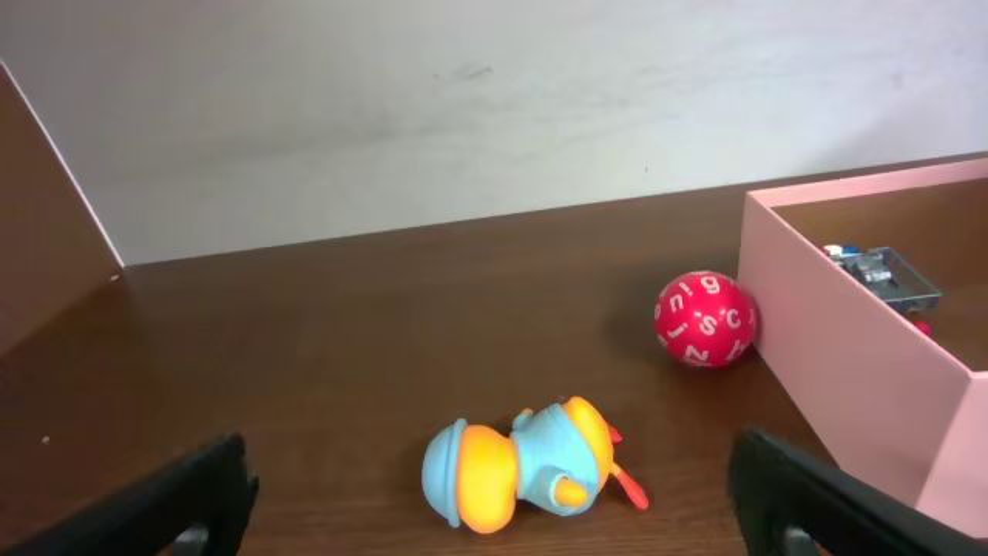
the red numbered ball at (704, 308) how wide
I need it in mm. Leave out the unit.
64
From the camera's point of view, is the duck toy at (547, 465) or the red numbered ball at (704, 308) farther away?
red numbered ball
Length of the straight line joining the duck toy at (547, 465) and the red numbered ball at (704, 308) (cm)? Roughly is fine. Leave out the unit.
15
